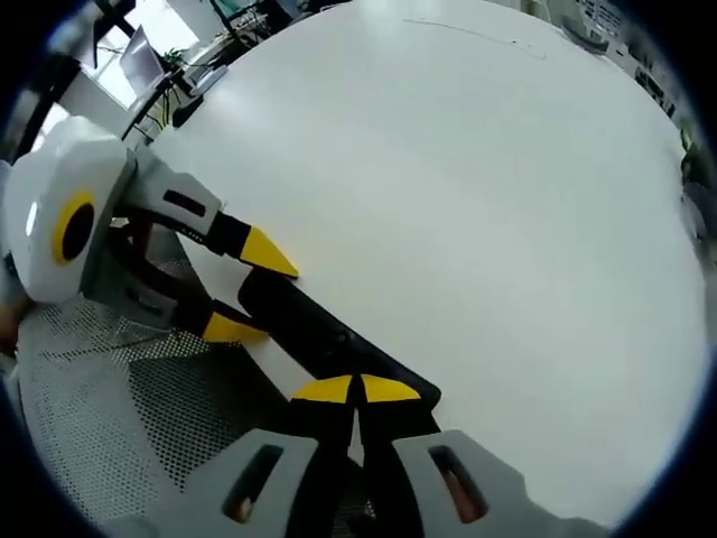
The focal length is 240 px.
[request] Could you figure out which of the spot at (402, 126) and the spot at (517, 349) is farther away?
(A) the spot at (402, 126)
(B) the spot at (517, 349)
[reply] (A)
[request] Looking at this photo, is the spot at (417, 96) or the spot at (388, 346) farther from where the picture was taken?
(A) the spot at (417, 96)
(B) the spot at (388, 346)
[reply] (A)
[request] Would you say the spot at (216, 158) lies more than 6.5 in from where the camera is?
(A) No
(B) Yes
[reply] (B)
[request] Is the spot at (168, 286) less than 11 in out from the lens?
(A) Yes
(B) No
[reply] (A)
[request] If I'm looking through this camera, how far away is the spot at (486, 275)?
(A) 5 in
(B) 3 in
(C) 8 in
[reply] (A)
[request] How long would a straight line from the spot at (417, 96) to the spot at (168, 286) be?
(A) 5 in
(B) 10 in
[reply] (B)
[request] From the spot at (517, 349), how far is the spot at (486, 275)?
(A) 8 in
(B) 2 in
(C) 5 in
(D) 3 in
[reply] (B)
